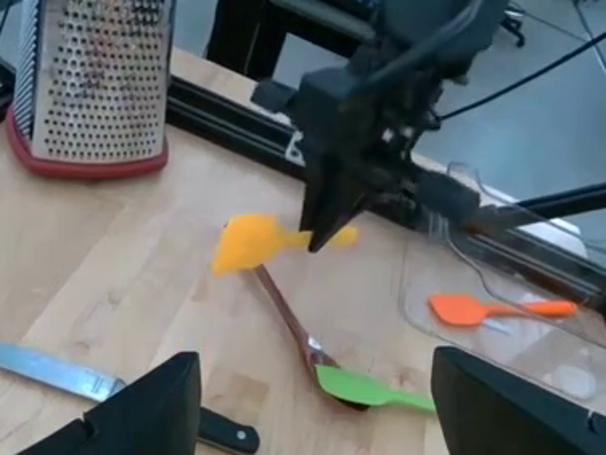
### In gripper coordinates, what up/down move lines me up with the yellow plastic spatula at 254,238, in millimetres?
down 31 millimetres

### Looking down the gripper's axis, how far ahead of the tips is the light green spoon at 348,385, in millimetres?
276 millimetres

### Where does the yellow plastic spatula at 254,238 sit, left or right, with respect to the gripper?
left

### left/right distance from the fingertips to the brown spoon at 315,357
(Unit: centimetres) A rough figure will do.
right 3 centimetres

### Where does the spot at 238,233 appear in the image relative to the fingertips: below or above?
above

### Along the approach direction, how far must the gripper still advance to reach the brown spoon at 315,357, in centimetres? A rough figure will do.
30 centimetres

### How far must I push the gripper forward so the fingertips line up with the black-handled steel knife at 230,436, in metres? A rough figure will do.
0.21 metres

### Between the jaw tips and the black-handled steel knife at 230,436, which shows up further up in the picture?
the jaw tips

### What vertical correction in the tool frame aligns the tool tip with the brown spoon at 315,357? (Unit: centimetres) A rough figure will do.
down 16 centimetres

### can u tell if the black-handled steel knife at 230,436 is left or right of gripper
left

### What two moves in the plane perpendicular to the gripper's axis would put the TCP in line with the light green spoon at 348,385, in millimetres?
right 57 millimetres, then down 176 millimetres

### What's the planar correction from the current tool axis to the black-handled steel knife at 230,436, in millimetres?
left 35 millimetres, then down 177 millimetres

